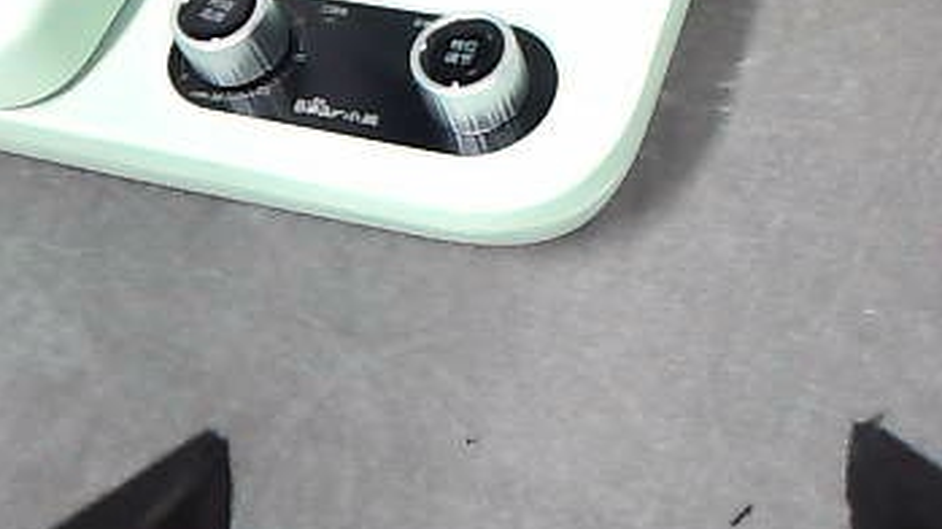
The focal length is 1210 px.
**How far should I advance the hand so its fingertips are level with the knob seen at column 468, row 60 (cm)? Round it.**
25 centimeters forward.

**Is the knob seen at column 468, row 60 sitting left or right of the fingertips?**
Hmm, left.

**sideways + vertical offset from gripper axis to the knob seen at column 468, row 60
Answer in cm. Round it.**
You'd move 2 centimeters left and 3 centimeters down.

